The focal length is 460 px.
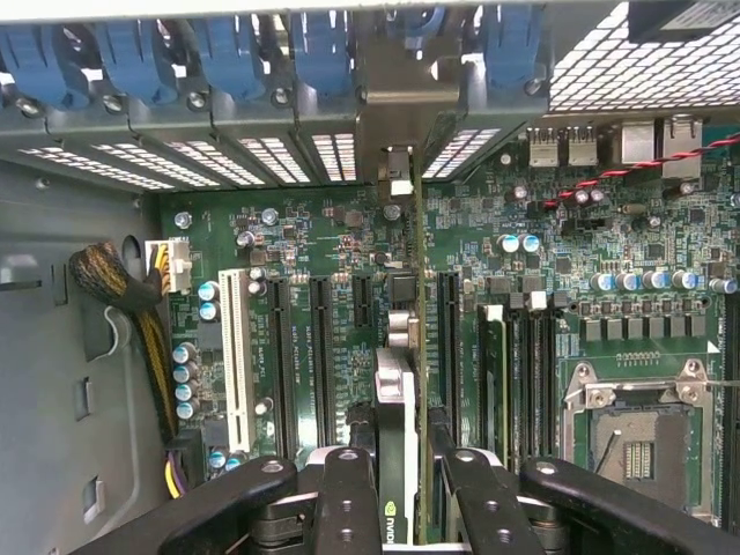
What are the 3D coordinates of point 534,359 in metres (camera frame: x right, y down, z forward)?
(0.081, 0.037, 0.222)

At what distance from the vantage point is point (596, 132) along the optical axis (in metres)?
0.204

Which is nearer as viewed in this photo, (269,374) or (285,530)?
(285,530)

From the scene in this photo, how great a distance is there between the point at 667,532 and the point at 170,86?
132 mm

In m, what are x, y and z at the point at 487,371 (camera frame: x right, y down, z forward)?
(0.057, 0.042, 0.217)

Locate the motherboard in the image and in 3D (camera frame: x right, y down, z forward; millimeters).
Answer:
[348,236], at (-10, -22, 219)

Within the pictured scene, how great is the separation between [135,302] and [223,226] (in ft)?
0.222

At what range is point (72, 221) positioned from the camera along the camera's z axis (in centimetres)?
16.1

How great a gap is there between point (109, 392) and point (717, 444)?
287mm

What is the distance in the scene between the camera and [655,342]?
224mm

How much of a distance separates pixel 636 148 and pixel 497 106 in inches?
4.56

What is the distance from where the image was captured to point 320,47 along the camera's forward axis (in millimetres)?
95

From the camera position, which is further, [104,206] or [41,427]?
[104,206]

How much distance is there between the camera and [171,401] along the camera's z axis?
0.712ft

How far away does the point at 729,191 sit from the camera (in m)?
0.220

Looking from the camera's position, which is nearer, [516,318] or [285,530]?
[285,530]

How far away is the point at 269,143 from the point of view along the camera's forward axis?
0.428ft

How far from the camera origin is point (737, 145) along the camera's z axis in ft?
0.705
